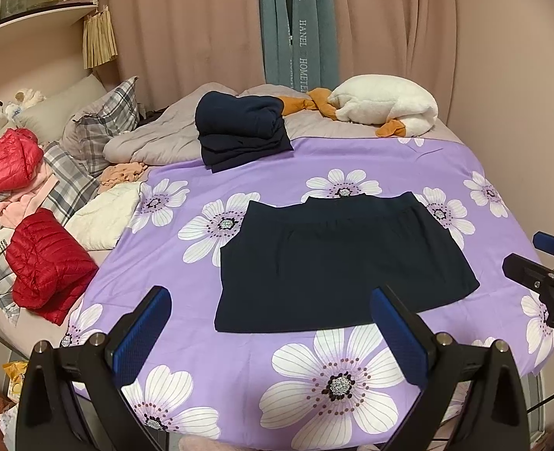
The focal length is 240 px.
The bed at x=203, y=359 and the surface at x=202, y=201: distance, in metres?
approximately 0.444 m
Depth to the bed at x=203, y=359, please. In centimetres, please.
approximately 35.3 cm
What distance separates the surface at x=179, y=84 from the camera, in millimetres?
approximately 1263 mm
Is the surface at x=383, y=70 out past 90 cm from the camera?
yep
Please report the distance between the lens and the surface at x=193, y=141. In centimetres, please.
approximately 86.4 cm
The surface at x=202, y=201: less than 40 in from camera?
yep
